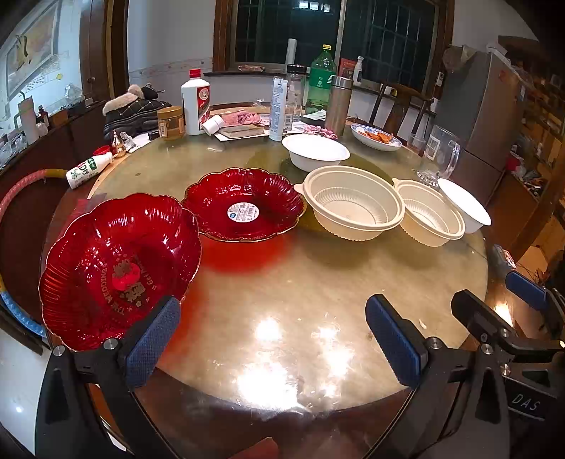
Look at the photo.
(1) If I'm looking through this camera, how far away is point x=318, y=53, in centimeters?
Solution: Approx. 129.1 centimeters.
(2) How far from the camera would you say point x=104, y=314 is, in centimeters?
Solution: Approx. 15.9 centimeters.
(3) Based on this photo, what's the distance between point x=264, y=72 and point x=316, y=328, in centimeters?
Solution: Approx. 170.6 centimeters.
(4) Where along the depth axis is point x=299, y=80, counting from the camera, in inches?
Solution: Approx. 23.5 inches.
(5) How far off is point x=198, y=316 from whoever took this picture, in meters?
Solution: Approx. 0.218 meters.
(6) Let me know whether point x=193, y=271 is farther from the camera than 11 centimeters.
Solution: Yes.
